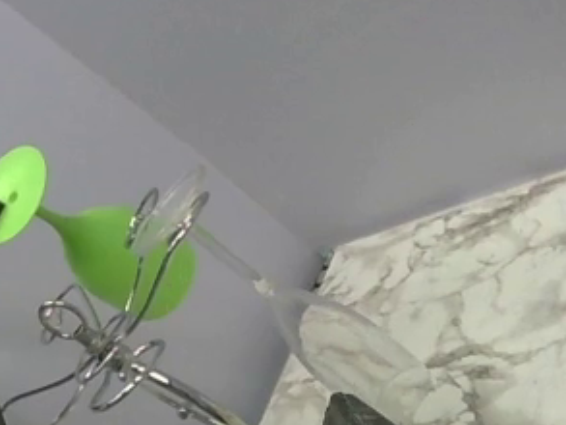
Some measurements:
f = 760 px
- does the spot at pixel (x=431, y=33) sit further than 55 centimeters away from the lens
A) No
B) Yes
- B
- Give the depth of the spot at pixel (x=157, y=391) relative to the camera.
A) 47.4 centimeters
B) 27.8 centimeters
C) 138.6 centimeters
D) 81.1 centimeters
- A
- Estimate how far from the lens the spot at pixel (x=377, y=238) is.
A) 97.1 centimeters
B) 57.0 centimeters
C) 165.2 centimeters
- A
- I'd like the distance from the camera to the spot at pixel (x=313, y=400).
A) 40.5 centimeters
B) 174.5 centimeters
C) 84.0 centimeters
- C
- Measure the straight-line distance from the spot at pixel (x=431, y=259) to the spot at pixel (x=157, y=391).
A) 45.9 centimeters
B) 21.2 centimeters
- A
